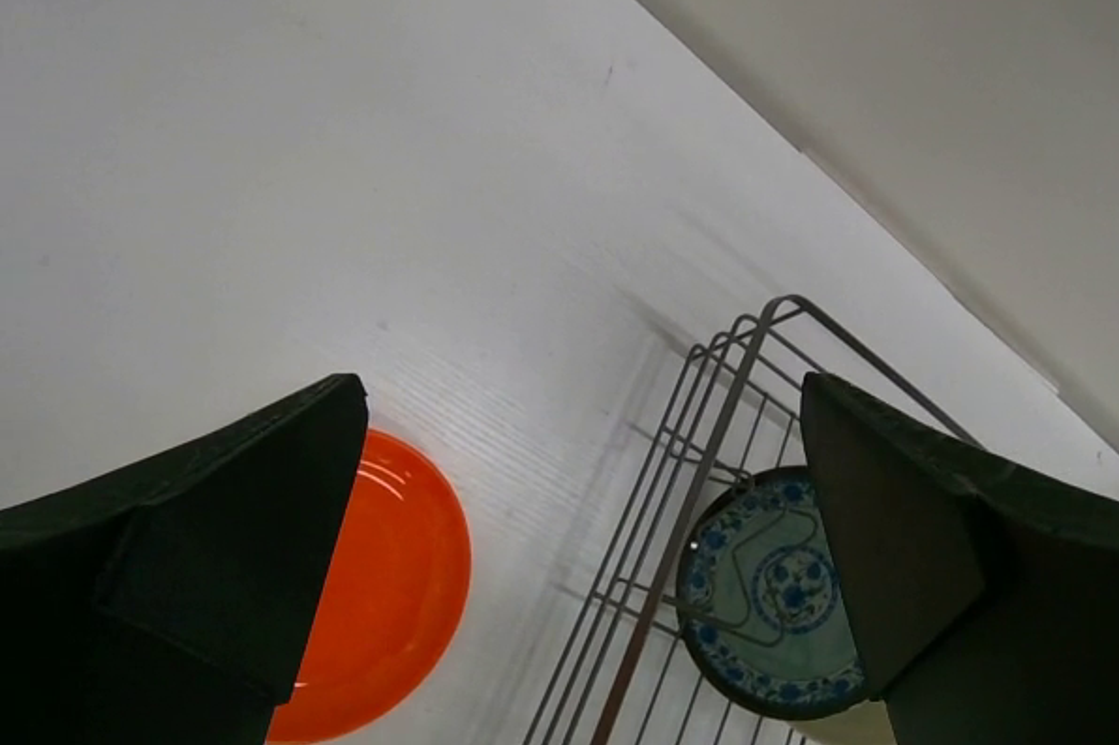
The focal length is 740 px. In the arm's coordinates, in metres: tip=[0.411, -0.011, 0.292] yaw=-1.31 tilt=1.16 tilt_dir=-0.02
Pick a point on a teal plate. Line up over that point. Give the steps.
Teal plate: at (765, 627)
Where the gripper would land: (310, 426)
Error right in the picture ≈ 0.248 m
Error up in the picture ≈ -0.116 m
Picture right, in the arm's axes = (cos(yaw), sin(yaw)) = (cos(-1.31), sin(-1.31)) = (0.258, -0.966)
Picture up, in the arm's axes = (-sin(yaw), cos(yaw)) = (0.966, 0.258)
Move = error right × picture right + error up × picture up = 0.248 × (0.258, -0.966) + (-0.116) × (0.966, 0.258) = (-0.048, -0.269) m
Goal = tip + move = (0.411, -0.011) + (-0.048, -0.269) = (0.363, -0.280) m
Distance to move = √((-0.048)² + (-0.269)²) = 0.273 m
Lined up before the move (within 0.02 m)? 0.273 ≥ 0.02, so no
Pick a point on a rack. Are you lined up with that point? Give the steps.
Rack: at (624, 687)
Where the gripper would land: (310, 426)
Error right in the picture ≈ 0.135 m
Error up in the picture ≈ -0.126 m
Picture right, in the arm's axes = (cos(yaw), sin(yaw)) = (cos(-1.31), sin(-1.31)) = (0.258, -0.966)
Picture up, in the arm's axes = (-sin(yaw), cos(yaw)) = (0.966, 0.258)
Move = error right × picture right + error up × picture up = 0.135 × (0.258, -0.966) + (-0.126) × (0.966, 0.258) = (-0.087, -0.163) m
Goal = tip + move = (0.411, -0.011) + (-0.087, -0.163) = (0.324, -0.174) m
Distance to move = √((-0.087)² + (-0.163)²) = 0.185 m
Lined up (within 0.02 m)? 0.185 ≥ 0.02, so no
